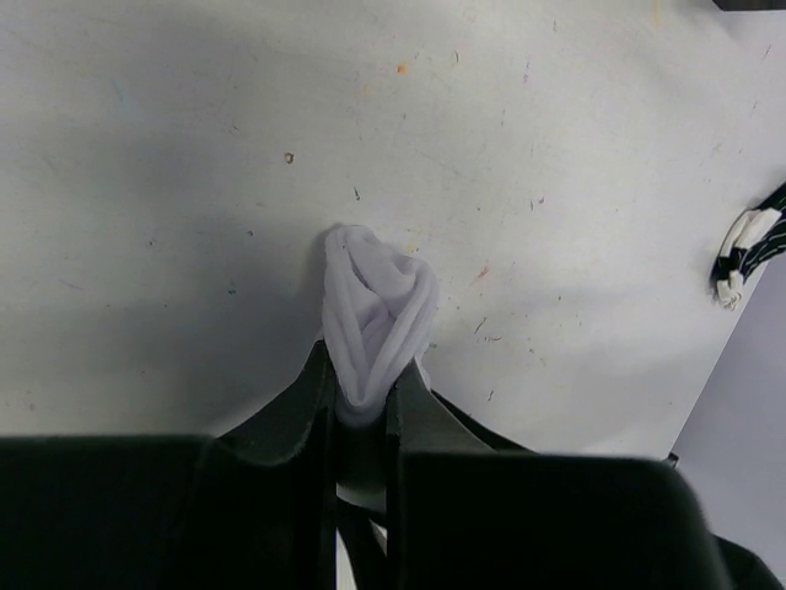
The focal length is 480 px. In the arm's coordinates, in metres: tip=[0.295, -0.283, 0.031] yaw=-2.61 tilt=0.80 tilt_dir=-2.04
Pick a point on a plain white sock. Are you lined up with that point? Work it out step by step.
Plain white sock: pixel (375, 314)
Where the gripper would land, going straight down: (333, 327)
Gap right in the picture ≈ -0.002 m
Gap up in the picture ≈ 0.018 m
Picture right, in the arm's axes = (cos(yaw), sin(yaw)) = (cos(-2.61), sin(-2.61)) = (-0.862, -0.507)
Picture up, in the arm's axes = (-sin(yaw), cos(yaw)) = (0.507, -0.862)
Move = gap right · picture right + gap up · picture up = -0.002 · (-0.862, -0.507) + 0.018 · (0.507, -0.862) = (0.011, -0.015) m
Target = tip + move = (0.295, -0.283) + (0.011, -0.015) = (0.306, -0.298) m
Distance to move = √(0.011² + (-0.015)²) = 0.019 m
Lined up (within 0.02 m)? 0.019 < 0.02, so yes
